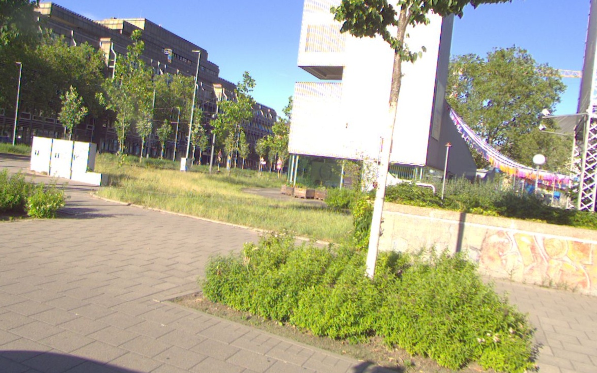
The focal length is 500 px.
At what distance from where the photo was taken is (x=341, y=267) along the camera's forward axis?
6119 millimetres

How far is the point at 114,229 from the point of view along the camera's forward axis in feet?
26.2

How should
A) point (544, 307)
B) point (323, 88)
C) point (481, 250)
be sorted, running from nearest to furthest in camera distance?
1. point (544, 307)
2. point (481, 250)
3. point (323, 88)

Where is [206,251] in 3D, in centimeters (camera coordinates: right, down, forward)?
(-138, 93, 735)

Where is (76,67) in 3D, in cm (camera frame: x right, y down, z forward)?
(-3291, -1689, 7068)

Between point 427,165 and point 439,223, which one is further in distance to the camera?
point 427,165

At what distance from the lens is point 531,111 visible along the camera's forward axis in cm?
6626

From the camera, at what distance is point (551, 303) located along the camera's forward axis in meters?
7.05

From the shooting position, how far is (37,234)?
6912mm

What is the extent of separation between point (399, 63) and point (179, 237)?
457 cm

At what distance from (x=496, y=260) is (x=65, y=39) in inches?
2851

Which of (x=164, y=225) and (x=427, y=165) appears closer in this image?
(x=164, y=225)

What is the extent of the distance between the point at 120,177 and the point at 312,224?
11718mm

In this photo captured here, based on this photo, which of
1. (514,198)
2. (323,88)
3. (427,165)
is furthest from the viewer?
(323,88)

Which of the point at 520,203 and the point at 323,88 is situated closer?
the point at 520,203

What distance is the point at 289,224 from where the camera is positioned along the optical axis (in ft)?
36.3

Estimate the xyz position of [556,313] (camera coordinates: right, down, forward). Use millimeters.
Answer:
(3104, 1476, 6557)

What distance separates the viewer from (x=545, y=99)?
70.0m

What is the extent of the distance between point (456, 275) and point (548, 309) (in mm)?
2243

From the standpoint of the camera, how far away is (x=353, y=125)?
34.3 meters

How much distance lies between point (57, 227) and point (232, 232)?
320 centimetres

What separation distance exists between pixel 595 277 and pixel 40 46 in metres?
9.90

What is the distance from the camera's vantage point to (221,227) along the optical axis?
390 inches
